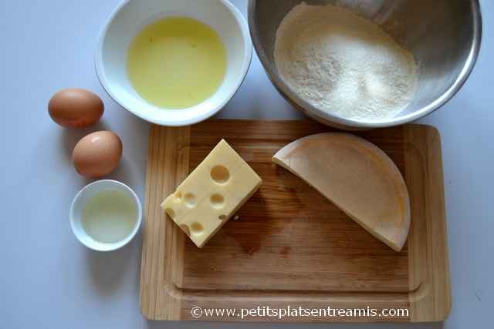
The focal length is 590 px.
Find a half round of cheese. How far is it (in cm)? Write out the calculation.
Pixel: (354, 182)
Opposite edges: (297, 140), (408, 223)
Size in the image = sqrt((408 - 297)^2 + (223 - 140)^2) = 139 px
Physical size ≈ 14.3 cm
Distance = focal length * physical size / size in the image = 590 * 14.3 / 139 = 60.7 cm
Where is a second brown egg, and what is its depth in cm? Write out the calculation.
Pixel: (97, 154)
Opposite edges: (76, 169), (119, 137)
Size in the image = sqrt((119 - 76)^2 + (169 - 137)^2) = 54 px
Physical size ≈ 5.5 cm
Distance = focal length * physical size / size in the image = 590 * 5.5 / 54 = 60.1 cm
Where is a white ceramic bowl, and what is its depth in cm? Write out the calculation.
Pixel: (80, 207)
Opposite edges: (86, 246), (116, 181)
Size in the image = sqrt((116 - 86)^2 + (246 - 181)^2) = 72 px
Physical size ≈ 7.3 cm
Distance = focal length * physical size / size in the image = 590 * 7.3 / 72 = 59.8 cm
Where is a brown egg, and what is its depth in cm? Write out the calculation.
Pixel: (76, 108)
Opposite edges: (48, 107), (103, 109)
Size in the image = sqrt((103 - 48)^2 + (109 - 107)^2) = 55 px
Physical size ≈ 5.8 cm
Distance = focal length * physical size / size in the image = 590 * 5.8 / 55 = 62.2 cm
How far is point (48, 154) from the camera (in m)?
0.65
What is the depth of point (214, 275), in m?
0.60
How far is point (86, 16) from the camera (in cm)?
67.5
